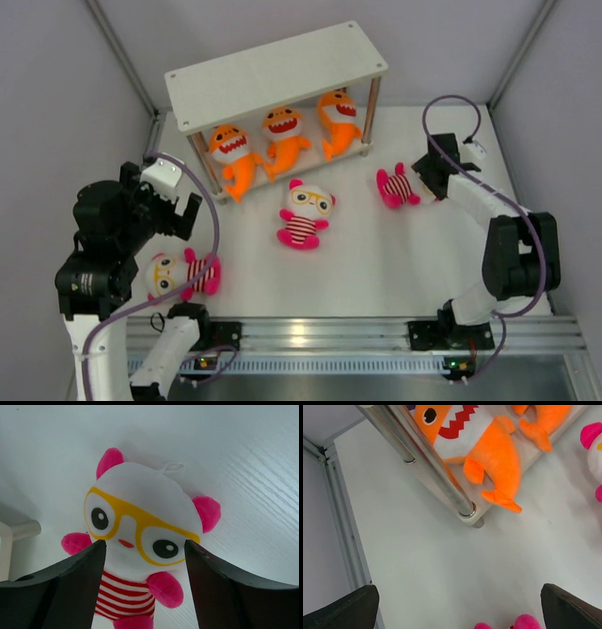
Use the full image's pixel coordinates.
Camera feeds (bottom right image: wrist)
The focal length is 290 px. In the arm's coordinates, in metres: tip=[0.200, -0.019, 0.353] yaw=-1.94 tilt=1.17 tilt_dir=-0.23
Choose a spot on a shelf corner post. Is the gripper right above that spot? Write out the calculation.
Shelf corner post: at (430, 467)
Spot straight below the gripper: (522, 620)
Error right in the picture ≈ -0.073 m
Error up in the picture ≈ 0.161 m
Picture right, in the arm's axes = (cos(yaw), sin(yaw)) = (cos(-1.94), sin(-1.94)) = (-0.361, -0.933)
Picture up, in the arm's axes = (-sin(yaw), cos(yaw)) = (0.933, -0.361)
Move = error right * picture right + error up * picture up = -0.073 * (-0.361, -0.933) + 0.161 * (0.933, -0.361) = (0.177, 0.010) m
New position = tip + move = (0.200, -0.019) + (0.177, 0.010) = (0.377, -0.009) m
Length of the move = sqrt(0.177^2 + 0.010^2) = 0.177 m
Lined up (within 0.02 m)? 0.177 >= 0.02, so no
